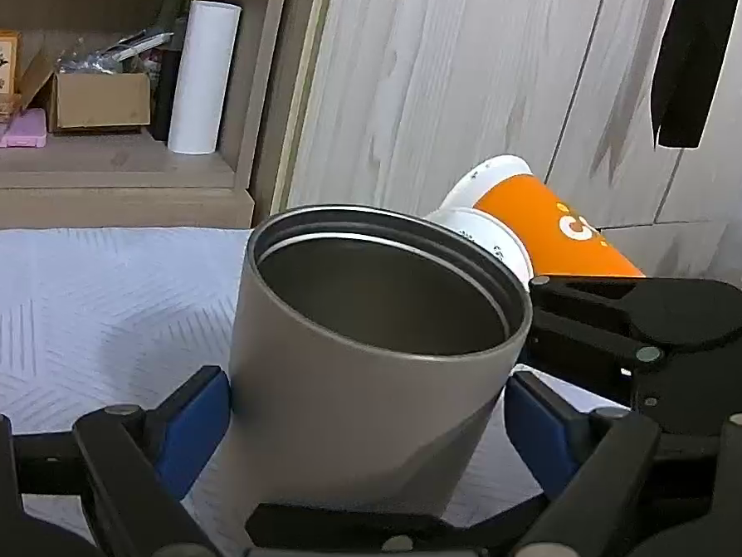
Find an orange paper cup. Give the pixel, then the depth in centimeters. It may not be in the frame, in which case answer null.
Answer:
x=553, y=230, 33.5 centimetres
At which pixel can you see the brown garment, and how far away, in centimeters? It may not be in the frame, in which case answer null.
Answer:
null
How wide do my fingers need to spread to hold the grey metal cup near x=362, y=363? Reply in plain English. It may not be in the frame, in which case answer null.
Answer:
The grey metal cup near x=362, y=363 is approximately 6.2 centimetres in width.
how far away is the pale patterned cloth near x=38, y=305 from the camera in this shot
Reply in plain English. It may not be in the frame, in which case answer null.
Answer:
The pale patterned cloth near x=38, y=305 is at a depth of 26.0 centimetres.
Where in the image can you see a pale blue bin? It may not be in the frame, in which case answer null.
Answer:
null
